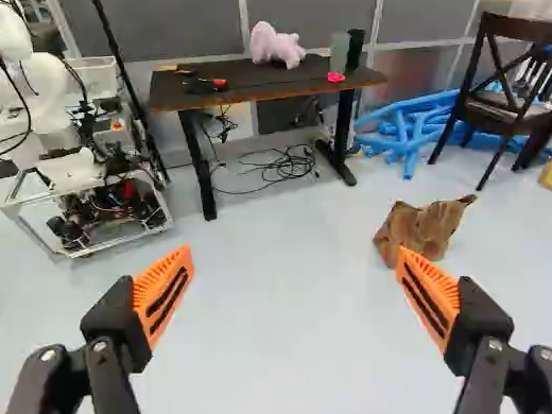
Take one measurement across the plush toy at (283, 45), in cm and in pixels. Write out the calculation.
Actual span ≈ 28.1 cm
Endpoints: (251, 41), (304, 49)
Apparent span = sqrt((304 - 251)^2 + (49 - 41)^2) = 54 px
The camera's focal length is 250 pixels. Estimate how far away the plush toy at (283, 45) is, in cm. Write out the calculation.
Distance = focal length * actual span / apparent span = 250 * 28.1 / 54 = 130.1 cm
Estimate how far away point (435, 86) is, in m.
2.12
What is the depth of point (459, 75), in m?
2.13
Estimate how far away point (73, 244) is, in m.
1.09
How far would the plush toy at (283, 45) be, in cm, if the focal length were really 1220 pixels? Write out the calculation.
Distance = focal length * actual span / apparent span = 1220 * 28.1 / 54 = 634.9 cm
